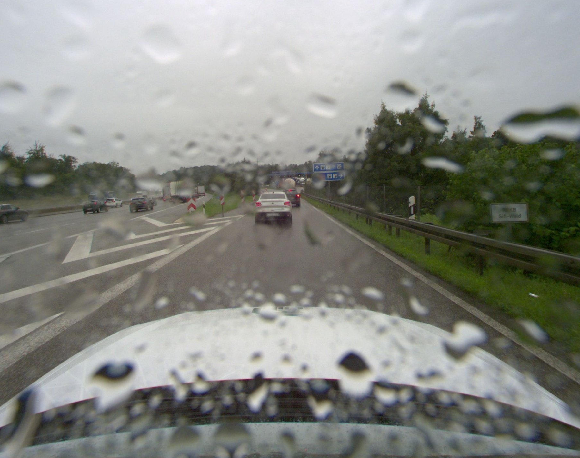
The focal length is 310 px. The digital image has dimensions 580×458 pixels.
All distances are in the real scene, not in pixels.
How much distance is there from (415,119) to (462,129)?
2.50 m

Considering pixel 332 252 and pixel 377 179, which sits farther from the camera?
pixel 377 179

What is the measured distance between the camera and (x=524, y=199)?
18.4 feet

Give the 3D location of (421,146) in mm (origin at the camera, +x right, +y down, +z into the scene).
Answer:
(7782, -4904, 18695)

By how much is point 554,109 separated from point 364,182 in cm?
1491

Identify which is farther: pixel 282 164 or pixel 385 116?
pixel 282 164

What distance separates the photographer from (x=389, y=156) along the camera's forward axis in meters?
20.3

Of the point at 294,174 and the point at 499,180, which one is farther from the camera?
the point at 294,174

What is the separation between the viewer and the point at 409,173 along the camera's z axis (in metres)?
19.7

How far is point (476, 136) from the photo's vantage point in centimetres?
1692

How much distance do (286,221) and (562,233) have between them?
378 inches

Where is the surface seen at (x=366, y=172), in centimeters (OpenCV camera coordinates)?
(487, -366, 2010)

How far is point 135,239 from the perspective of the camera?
10398 millimetres

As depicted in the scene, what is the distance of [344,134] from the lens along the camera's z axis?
43945mm

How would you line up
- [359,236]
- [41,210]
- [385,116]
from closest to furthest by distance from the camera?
[359,236] < [385,116] < [41,210]

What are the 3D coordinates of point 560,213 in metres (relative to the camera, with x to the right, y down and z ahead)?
(4.91, -0.32, 6.01)

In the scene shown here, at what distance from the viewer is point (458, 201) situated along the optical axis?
281 inches

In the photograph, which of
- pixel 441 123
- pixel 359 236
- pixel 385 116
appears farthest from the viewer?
pixel 441 123

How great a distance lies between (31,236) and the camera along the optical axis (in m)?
13.0

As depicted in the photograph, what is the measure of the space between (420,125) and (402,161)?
236cm

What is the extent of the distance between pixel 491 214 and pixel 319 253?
359 cm

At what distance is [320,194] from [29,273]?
102 feet

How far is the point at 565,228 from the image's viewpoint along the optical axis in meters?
5.64
